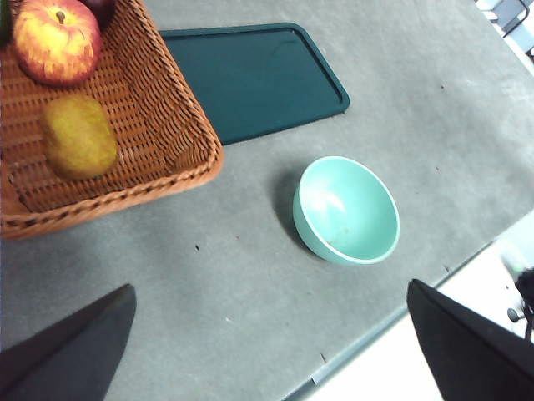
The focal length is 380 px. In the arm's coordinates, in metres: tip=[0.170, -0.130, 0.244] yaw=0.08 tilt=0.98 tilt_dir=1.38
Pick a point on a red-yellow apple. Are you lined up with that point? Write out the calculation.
Red-yellow apple: at (57, 39)
Spot straight below the gripper: (171, 382)
Offset right in the image: about -0.140 m
Offset up in the image: about 0.239 m
Image right, in the arm's axes = (cos(yaw), sin(yaw)) = (cos(0.08), sin(0.08)) = (0.997, 0.080)
Image up, in the arm's axes = (-sin(yaw), cos(yaw)) = (-0.080, 0.997)
Move = offset right * image right + offset up * image up = -0.140 * (0.997, 0.080) + 0.239 * (-0.080, 0.997) = (-0.159, 0.227) m
Goal = tip + move = (0.170, -0.130) + (-0.159, 0.227) = (0.011, 0.097) m
Length of the move = sqrt((-0.159)^2 + 0.227^2) = 0.277 m
Lined up (within 0.02 m)? 0.277 >= 0.02, so no
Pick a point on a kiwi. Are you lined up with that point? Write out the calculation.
Kiwi: at (79, 136)
Spot straight below the gripper: (171, 382)
Offset right in the image: about -0.105 m
Offset up in the image: about 0.163 m
Image right, in the arm's axes = (cos(yaw), sin(yaw)) = (cos(0.08), sin(0.08)) = (0.997, 0.080)
Image up, in the arm's axes = (-sin(yaw), cos(yaw)) = (-0.080, 0.997)
Move = offset right * image right + offset up * image up = -0.105 * (0.997, 0.080) + 0.163 * (-0.080, 0.997) = (-0.118, 0.154) m
Goal = tip + move = (0.170, -0.130) + (-0.118, 0.154) = (0.052, 0.024) m
Length of the move = sqrt((-0.118)^2 + 0.154^2) = 0.194 m
Lined up (within 0.02 m)? 0.194 >= 0.02, so no
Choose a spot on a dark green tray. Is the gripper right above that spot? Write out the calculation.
Dark green tray: at (250, 79)
Spot straight below the gripper: (171, 382)
Offset right in the image: about 0.047 m
Offset up in the image: about 0.353 m
Image right, in the arm's axes = (cos(yaw), sin(yaw)) = (cos(0.08), sin(0.08)) = (0.997, 0.080)
Image up, in the arm's axes = (-sin(yaw), cos(yaw)) = (-0.080, 0.997)
Move = offset right * image right + offset up * image up = 0.047 * (0.997, 0.080) + 0.353 * (-0.080, 0.997) = (0.019, 0.356) m
Goal = tip + move = (0.170, -0.130) + (0.019, 0.356) = (0.189, 0.226) m
Length of the move = sqrt(0.019^2 + 0.356^2) = 0.357 m
Lined up (within 0.02 m)? 0.357 >= 0.02, so no
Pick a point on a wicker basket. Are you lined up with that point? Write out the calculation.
Wicker basket: at (158, 125)
Spot straight below the gripper: (171, 382)
Offset right in the image: about -0.050 m
Offset up in the image: about 0.226 m
Image right, in the arm's axes = (cos(yaw), sin(yaw)) = (cos(0.08), sin(0.08)) = (0.997, 0.080)
Image up, in the arm's axes = (-sin(yaw), cos(yaw)) = (-0.080, 0.997)
Move = offset right * image right + offset up * image up = -0.050 * (0.997, 0.080) + 0.226 * (-0.080, 0.997) = (-0.068, 0.221) m
Goal = tip + move = (0.170, -0.130) + (-0.068, 0.221) = (0.102, 0.091) m
Length of the move = sqrt((-0.068)^2 + 0.221^2) = 0.231 m
Lined up (within 0.02 m)? 0.231 >= 0.02, so no
